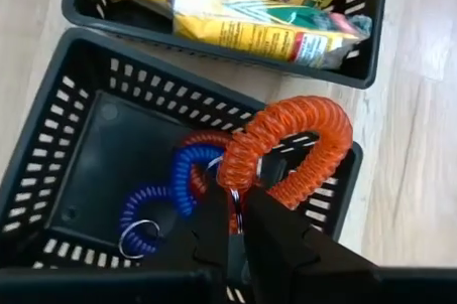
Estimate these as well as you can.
Horizontally in the image, is the orange coil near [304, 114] on the left or the right of the black basket near [120, 104]?
right
To reach the yellow packet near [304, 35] in this image, which way should the black basket near [120, 104] go vertically?
up
which way does the yellow packet need to move to get to the black basket near [120, 104]? left or right?
left
With respect to the yellow packet, does the orange coil appear down or up in the frame?
down
Is the yellow packet small enough across to fit between gripper fingers set to 1 centimeter? Yes or no?
no
Which is it for the black basket near [120, 104] to reach the orange coil: farther from the camera, or closer to it?
closer
Would getting the yellow packet to the orange coil involve moving it closer to the camera or farther from the camera?
closer
